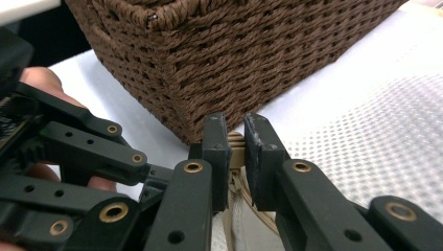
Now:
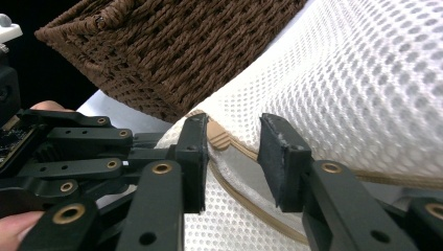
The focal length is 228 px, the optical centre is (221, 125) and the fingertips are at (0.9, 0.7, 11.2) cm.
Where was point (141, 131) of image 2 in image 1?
[134, 125]
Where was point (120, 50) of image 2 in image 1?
[160, 56]
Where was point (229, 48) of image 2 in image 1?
[259, 82]
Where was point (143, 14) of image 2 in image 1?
[199, 25]
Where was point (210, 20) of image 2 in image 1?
[256, 50]
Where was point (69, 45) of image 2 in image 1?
[89, 9]
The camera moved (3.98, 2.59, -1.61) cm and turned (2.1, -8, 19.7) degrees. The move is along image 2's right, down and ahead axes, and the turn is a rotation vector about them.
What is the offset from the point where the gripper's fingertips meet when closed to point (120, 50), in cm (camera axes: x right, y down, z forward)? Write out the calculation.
Same point in image 1: (160, 56)
Lens distortion: small
Corrected for the turn = (160, 56) rotated by (-2.1, 8, -19.7) degrees = (176, 85)
Parallax in x = 176 − 120 = 56 px
Pixels from centre = 176 − 221 = -45 px
Depth = (focal length × move right − pixels from centre × move ahead) / parallax = (228 × 3.98 − (-45) × (-1.61)) / 56 = (907.44 − 72.45) / 56 = 834.99 / 56 = 14.9 cm
Right of the camera = (x − centre x) × depth / focal length = (120 − 221) × 14.9 / 228 = -6.6 cm
Down from the camera = (y − centre y) × depth / focal length = (50 − 125) × 14.9 / 228 = -4.9 cm
From the fingertips = (right, down, depth) − fingertips = (-6.6, -4.9, 14.9) − (0.9, 0.7, 11.2) = (-7.5, -5.6, 3.7) cm
Between the fingers? no
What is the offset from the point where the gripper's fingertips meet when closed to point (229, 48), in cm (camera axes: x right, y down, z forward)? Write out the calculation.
Same point in image 1: (259, 82)
Lens distortion: small
Corrected for the turn = (259, 82) rotated by (-2.1, 8, -19.7) degrees = (276, 73)
Parallax in x = 276 − 229 = 47 px
Pixels from centre = 276 − 221 = 55 px
Depth = (focal length × move right − pixels from centre × move ahead) / parallax = (228 × 3.98 − 55 × (-1.61)) / 47 = (907.44 − (-88.55)) / 47 = 995.99 / 47 = 21.2 cm
Right of the camera = (x − centre x) × depth / focal length = (229 − 221) × 21.2 / 228 = 0.7 cm
Down from the camera = (y − centre y) × depth / focal length = (48 − 125) × 21.2 / 228 = -7.2 cm
From the fingertips = (right, down, depth) − fingertips = (0.7, -7.2, 21.2) − (0.9, 0.7, 11.2) = (-0.2, -7.9, 10.0) cm
Between the fingers? no
